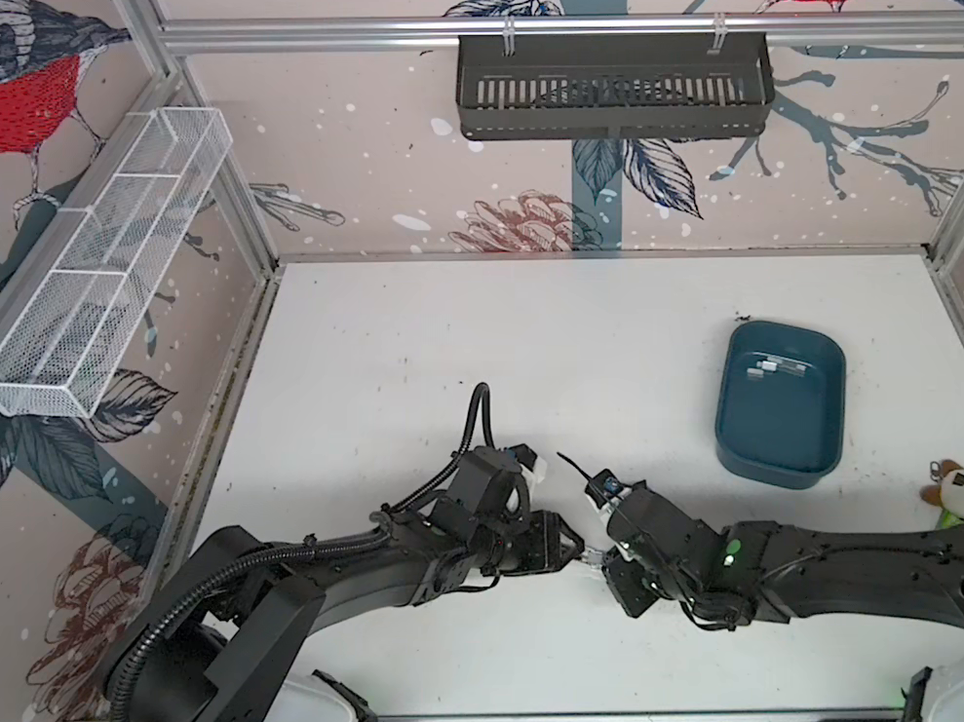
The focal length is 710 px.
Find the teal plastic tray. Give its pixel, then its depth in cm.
(781, 393), 104.8 cm
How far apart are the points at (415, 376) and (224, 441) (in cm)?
28.3
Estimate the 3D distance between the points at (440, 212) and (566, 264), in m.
0.237
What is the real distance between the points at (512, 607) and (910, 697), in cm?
43.6
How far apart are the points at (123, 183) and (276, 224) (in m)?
0.388
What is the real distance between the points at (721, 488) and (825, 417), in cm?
19.0
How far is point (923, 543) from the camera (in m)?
0.515
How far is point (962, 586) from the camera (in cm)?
47.0
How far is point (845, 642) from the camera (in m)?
0.828
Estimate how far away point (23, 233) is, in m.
0.752
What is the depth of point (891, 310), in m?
1.155
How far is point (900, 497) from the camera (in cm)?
95.0
